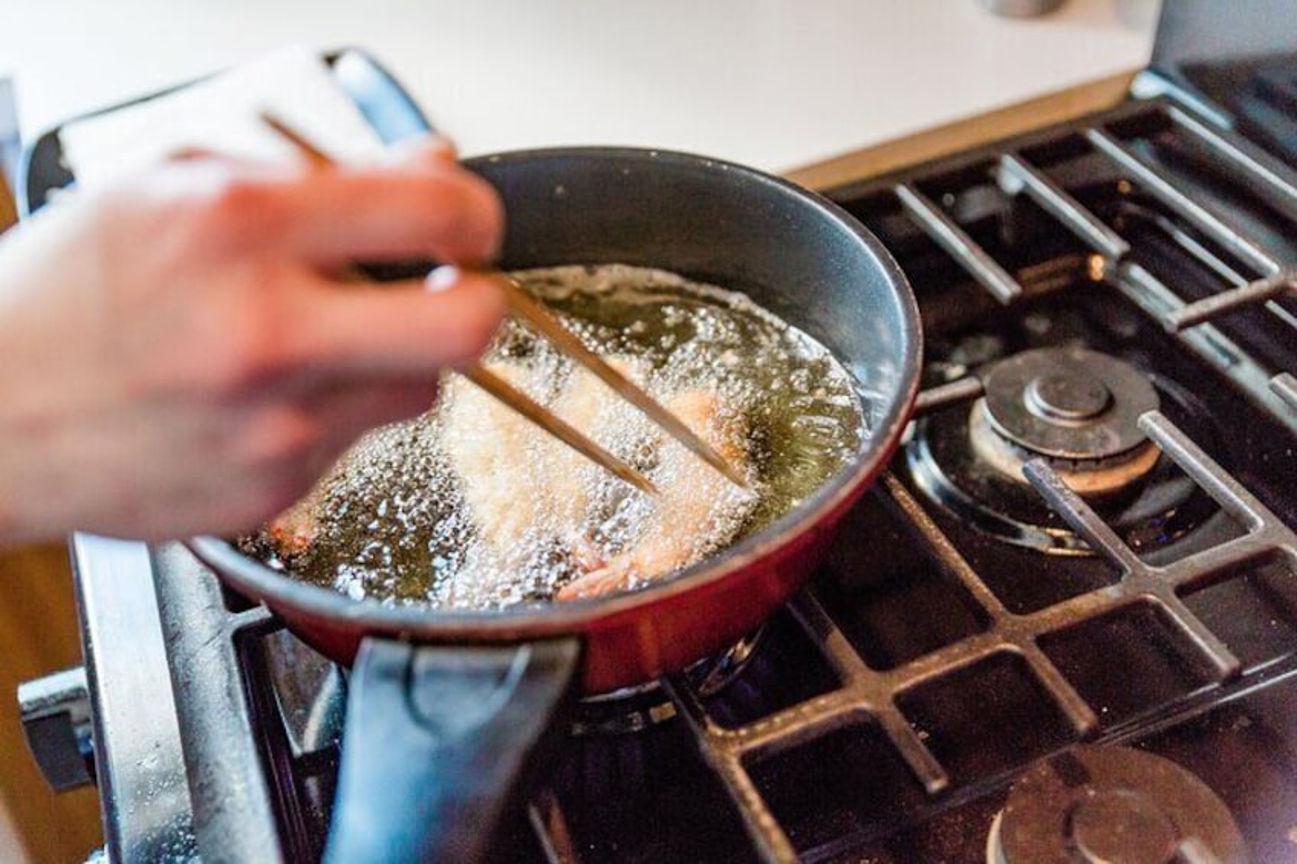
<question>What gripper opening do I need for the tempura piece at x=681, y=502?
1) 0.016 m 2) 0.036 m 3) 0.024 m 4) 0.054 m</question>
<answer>2</answer>
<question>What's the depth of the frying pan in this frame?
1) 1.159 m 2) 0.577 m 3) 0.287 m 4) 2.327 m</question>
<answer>2</answer>
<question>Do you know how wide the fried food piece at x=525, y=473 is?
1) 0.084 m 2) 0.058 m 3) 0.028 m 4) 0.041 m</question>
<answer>2</answer>
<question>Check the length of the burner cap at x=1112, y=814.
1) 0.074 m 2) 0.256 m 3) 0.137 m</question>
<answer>1</answer>
